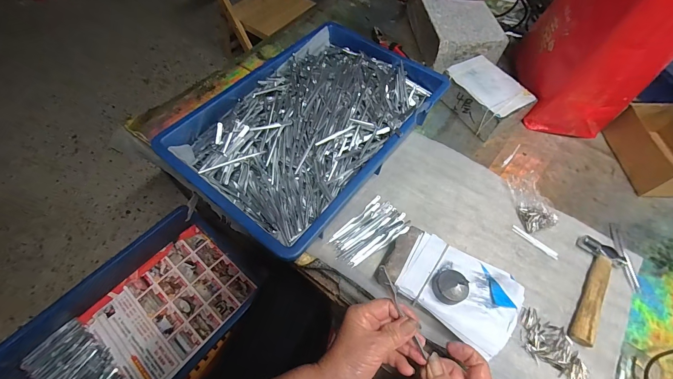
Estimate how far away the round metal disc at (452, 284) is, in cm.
37.6
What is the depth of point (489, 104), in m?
0.547
